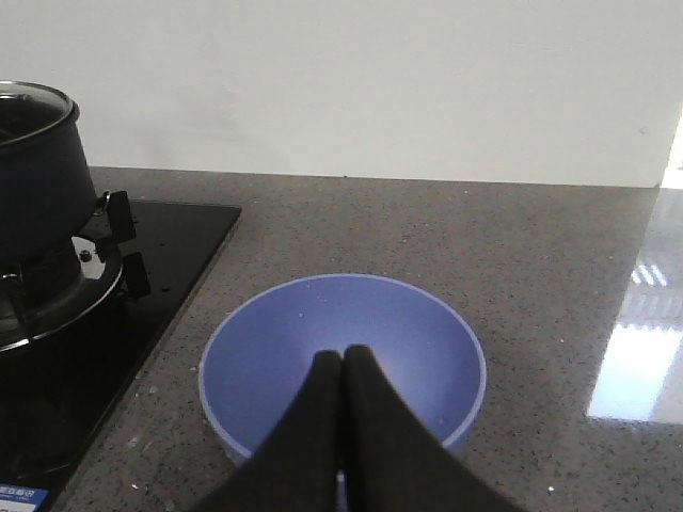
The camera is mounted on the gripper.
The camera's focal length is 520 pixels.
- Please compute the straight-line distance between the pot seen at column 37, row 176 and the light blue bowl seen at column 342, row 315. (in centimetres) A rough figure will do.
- 22 centimetres
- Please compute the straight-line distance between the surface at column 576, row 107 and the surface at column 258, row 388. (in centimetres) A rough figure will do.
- 48 centimetres
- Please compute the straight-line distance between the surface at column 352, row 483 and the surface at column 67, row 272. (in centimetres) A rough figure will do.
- 40 centimetres
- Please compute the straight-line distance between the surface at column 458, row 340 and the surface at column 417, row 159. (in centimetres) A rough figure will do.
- 38 centimetres
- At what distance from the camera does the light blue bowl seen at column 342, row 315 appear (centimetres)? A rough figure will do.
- 34 centimetres
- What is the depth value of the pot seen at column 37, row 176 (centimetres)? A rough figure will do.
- 35 centimetres
